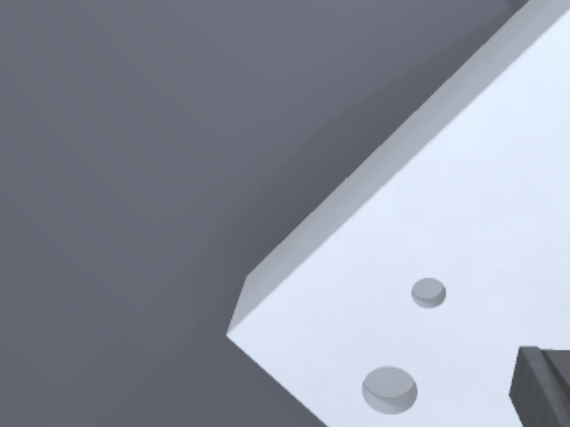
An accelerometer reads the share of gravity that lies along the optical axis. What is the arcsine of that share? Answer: around 70 deg
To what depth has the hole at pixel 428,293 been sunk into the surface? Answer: around 6 millimetres
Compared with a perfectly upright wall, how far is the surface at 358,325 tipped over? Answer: around 90 deg
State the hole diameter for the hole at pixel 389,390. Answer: around 16 millimetres
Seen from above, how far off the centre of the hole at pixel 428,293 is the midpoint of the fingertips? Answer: around 53 millimetres
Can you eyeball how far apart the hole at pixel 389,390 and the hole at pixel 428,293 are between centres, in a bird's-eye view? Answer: around 33 millimetres
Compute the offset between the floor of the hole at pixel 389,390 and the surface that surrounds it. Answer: around 9 millimetres
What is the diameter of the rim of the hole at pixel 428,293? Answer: around 9 millimetres
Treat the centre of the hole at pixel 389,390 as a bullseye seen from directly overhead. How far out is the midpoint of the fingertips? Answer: around 76 millimetres
